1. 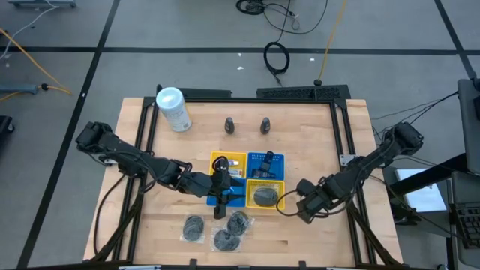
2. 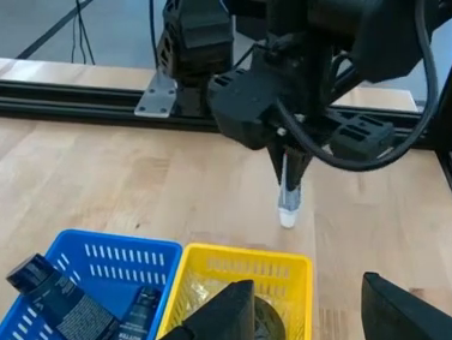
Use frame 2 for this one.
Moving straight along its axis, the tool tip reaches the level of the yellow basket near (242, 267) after 8.6 in.
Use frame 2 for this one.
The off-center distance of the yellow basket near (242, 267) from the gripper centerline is 1.4 in left.
